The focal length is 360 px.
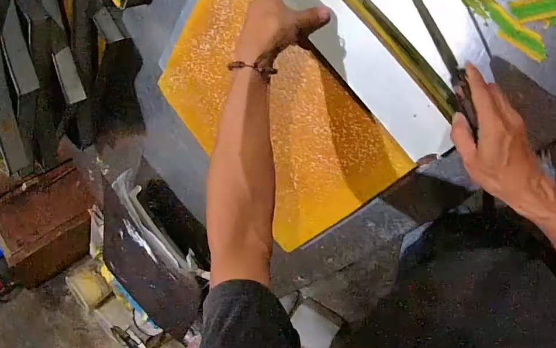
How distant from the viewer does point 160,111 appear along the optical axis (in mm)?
757

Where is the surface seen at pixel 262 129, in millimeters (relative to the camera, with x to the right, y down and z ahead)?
(-17, -47, 388)

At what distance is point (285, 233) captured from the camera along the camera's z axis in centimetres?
66.7

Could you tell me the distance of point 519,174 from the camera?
0.285 meters

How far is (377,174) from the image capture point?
501mm

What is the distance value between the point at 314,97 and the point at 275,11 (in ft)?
0.526

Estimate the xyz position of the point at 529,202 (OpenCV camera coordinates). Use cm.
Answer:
(23.9, 3.5, 28.6)

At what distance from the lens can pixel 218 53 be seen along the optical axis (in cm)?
57.8

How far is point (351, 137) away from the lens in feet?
1.619

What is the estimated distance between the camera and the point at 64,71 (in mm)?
696

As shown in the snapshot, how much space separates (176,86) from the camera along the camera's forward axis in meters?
0.680

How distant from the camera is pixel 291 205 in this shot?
0.624 meters

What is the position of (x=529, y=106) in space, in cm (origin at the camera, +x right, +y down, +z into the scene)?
(30.8, -7.7, 36.0)
